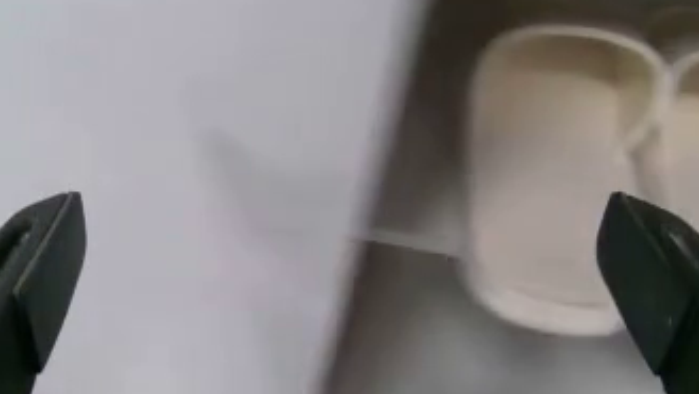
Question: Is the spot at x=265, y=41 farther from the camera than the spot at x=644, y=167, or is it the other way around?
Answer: the spot at x=644, y=167

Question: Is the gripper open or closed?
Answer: The gripper is open, with its two jaws well apart.

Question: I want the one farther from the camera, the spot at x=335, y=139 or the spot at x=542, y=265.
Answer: the spot at x=542, y=265

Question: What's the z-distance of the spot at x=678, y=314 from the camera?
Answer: around 106 mm

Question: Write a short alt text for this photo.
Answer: A blurry view between two dark gripper jaws, showing a plain white surface on the left and cream slipper-like items on a grey floor on the right.

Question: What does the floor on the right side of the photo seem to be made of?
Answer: It looks like grey tiles with a pale line of grout between them.

